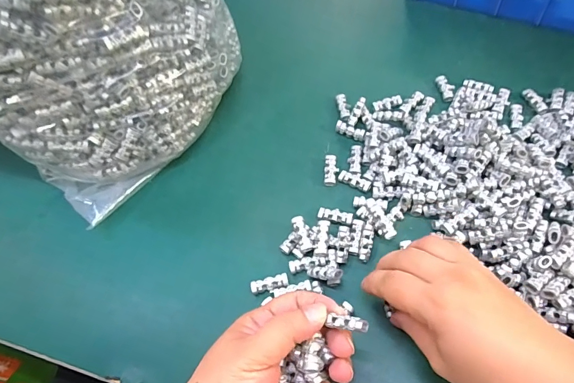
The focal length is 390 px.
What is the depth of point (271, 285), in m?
0.306
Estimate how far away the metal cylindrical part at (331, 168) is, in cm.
35.6
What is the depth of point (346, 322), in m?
0.229
